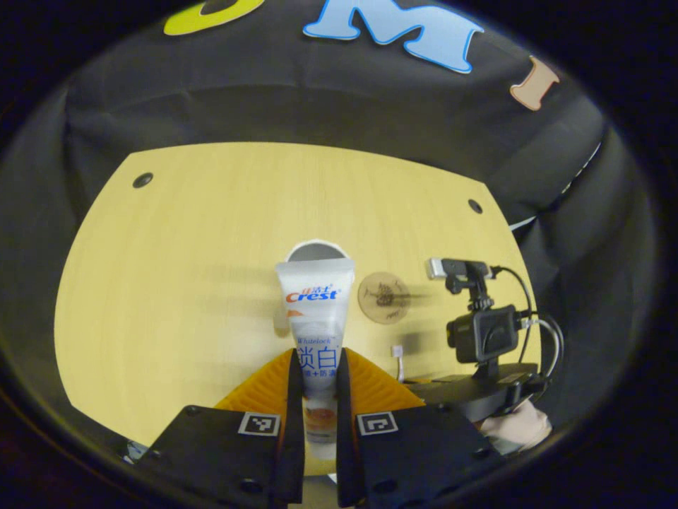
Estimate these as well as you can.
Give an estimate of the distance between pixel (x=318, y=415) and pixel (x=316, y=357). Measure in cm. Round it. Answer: About 5cm, straight-line.
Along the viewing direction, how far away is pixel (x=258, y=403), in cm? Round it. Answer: Looks like 7cm.
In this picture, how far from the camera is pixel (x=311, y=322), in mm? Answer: Somewhere near 99mm.
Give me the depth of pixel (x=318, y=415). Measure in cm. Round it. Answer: 10cm, roughly.
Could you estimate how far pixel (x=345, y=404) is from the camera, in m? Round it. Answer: Around 0.07m.
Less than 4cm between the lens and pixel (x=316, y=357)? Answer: Nope.
